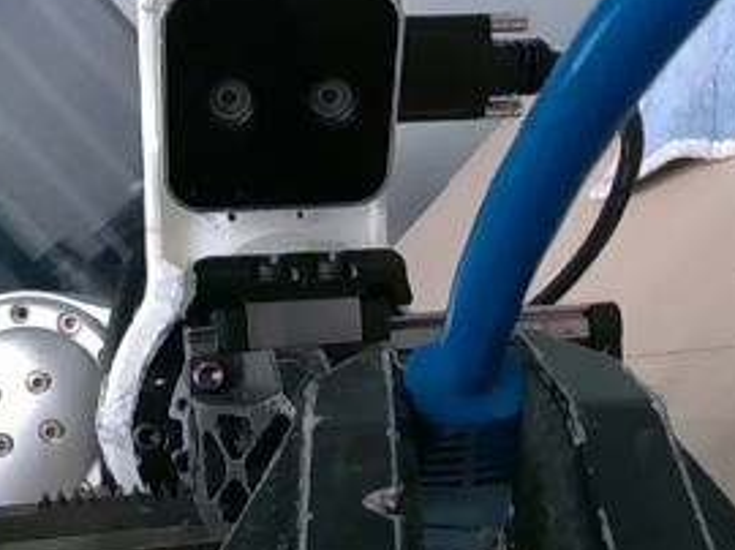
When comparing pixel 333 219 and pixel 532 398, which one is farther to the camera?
pixel 333 219

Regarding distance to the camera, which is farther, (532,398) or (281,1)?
(281,1)

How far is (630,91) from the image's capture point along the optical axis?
66 millimetres

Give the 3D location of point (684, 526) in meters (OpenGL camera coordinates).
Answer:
(0.020, -0.016, -0.068)

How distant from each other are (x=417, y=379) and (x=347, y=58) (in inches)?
4.31

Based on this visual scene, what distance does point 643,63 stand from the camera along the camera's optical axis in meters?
0.065

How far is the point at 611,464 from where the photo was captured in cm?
7.2

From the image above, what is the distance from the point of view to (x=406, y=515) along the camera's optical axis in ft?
0.226

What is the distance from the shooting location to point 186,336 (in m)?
0.182

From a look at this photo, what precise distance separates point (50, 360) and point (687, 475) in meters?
0.211

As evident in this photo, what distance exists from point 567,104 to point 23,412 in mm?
212

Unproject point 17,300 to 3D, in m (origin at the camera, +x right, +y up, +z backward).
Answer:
(-0.088, -0.007, -0.267)

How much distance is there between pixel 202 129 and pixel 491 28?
0.197 ft

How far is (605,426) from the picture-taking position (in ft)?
0.250

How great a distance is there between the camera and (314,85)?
189 mm

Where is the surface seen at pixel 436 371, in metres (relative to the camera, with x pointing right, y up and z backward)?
(0.005, -0.008, -0.086)

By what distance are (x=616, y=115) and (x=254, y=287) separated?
0.120m

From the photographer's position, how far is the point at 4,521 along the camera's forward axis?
189 millimetres

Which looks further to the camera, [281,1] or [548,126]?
[281,1]

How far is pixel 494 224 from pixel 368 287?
0.370 ft

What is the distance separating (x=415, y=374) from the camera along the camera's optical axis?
8.9 cm
